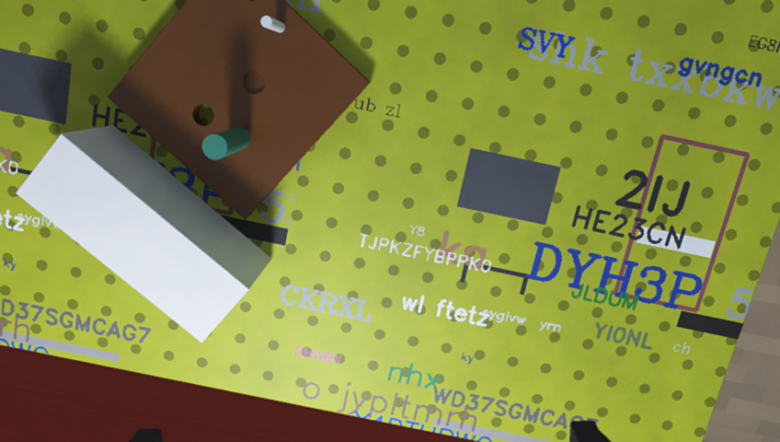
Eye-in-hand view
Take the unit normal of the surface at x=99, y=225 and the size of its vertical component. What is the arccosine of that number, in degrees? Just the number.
0
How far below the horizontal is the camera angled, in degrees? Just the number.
78
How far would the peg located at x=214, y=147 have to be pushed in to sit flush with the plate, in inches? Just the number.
3
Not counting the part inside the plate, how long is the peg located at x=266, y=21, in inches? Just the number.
2
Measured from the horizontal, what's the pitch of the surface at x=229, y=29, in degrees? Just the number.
0
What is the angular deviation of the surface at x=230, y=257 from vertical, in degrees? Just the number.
0
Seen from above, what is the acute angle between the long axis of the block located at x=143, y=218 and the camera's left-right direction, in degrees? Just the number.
42
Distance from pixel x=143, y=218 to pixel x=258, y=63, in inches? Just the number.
6
